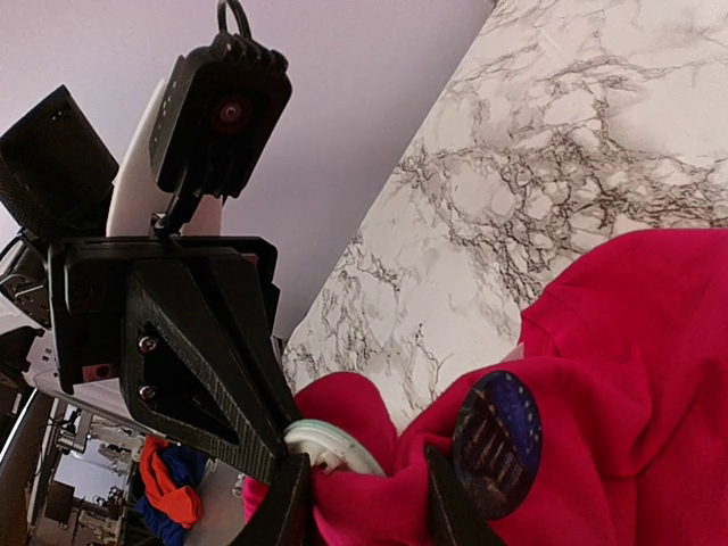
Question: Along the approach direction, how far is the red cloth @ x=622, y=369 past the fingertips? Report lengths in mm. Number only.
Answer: 57

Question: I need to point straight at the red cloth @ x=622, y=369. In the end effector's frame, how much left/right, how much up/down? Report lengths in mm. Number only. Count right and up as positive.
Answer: [130, -24]

